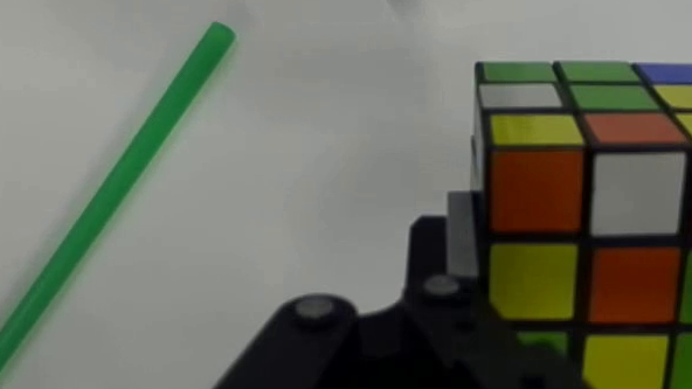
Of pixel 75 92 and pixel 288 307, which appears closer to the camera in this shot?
pixel 288 307

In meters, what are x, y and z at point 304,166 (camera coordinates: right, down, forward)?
(-0.013, -0.009, 0.266)

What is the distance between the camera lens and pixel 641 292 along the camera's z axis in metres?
0.145

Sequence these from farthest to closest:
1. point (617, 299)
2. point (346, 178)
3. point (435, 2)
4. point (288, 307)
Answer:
point (346, 178) > point (435, 2) > point (617, 299) > point (288, 307)

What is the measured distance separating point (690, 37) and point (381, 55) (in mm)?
99

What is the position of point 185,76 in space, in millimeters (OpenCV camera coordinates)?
(-49, -37, 253)

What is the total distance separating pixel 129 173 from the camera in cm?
26.5

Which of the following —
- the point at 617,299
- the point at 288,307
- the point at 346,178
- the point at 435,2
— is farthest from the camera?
the point at 346,178

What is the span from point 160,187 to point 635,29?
0.531 ft

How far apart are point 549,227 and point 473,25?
0.121 m

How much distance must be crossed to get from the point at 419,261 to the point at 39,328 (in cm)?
19.1

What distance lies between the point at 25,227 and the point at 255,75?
9.3cm

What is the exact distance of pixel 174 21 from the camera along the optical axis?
25.1cm

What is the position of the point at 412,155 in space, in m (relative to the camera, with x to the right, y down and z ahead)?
(0.022, -0.013, 0.263)

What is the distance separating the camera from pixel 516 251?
0.143 meters

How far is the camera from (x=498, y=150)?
0.136 metres

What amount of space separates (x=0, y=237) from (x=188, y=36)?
3.73 inches

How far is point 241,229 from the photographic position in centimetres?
27.5

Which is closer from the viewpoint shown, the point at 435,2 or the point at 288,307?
the point at 288,307

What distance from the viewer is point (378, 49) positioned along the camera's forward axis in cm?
25.0

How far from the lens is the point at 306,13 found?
0.248 metres

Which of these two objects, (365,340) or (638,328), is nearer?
(365,340)

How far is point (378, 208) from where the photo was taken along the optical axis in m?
0.270
